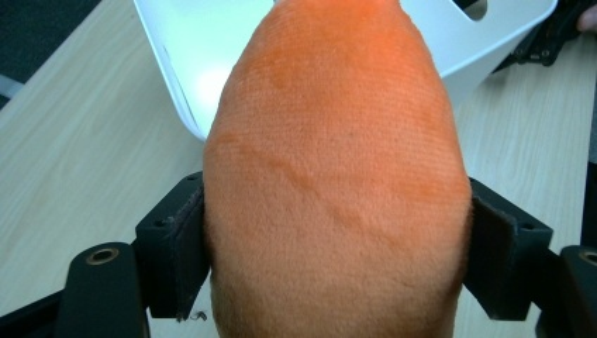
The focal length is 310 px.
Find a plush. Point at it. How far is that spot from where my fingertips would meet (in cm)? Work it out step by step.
Where the fingertips would meet: pixel (324, 189), depth ≈ 11.4 cm
Plush: pixel (338, 183), depth ≈ 6.4 cm
Ahead = object depth - fingertip depth = 6.4 - 11.4 = -5.0 cm
Right of the fingertips ≈ -0.1 cm
Down from the fingertips ≈ -0.4 cm
Total distance = √(ahead² + right² + down²) = √((-5.0)² + (-0.1)² + (-0.4)²) = 5.0 cm
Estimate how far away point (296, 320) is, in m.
0.064
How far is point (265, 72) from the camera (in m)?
0.072
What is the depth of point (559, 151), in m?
0.314
